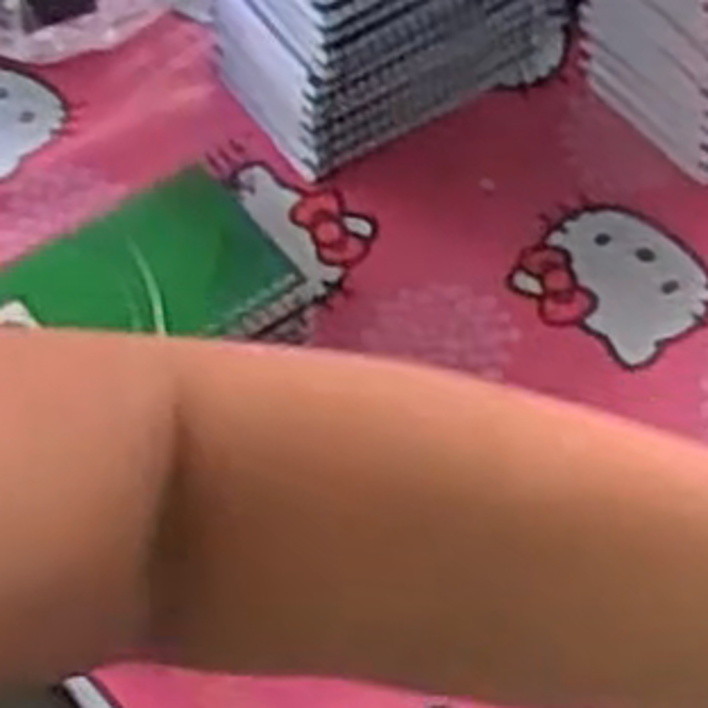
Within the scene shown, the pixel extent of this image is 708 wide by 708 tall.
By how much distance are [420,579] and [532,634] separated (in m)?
0.029

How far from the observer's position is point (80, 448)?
0.412 metres

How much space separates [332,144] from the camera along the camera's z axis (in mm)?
797

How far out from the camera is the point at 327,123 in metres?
0.784

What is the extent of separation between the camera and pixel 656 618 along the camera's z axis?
1.377 ft

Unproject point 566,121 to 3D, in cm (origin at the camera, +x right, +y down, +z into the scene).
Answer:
(9.9, -10.8, 82.1)

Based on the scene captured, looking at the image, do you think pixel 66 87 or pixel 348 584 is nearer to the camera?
pixel 348 584

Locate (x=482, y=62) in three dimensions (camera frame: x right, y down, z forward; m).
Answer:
(0.060, -0.135, 0.817)

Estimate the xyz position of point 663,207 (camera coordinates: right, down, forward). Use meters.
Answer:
(0.139, -0.066, 0.795)

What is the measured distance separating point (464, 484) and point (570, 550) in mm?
29

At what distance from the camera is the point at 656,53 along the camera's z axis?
2.541ft

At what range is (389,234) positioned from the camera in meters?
0.790

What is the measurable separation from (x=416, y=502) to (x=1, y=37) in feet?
1.299

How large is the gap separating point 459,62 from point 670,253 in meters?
0.129

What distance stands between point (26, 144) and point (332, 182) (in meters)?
0.145

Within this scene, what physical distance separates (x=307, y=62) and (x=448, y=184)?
0.093 metres

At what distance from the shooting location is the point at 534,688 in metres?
0.443

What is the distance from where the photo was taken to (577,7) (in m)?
0.825

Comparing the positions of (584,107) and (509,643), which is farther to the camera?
(584,107)

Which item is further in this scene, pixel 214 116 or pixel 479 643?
pixel 214 116

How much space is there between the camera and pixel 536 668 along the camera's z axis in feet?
1.425
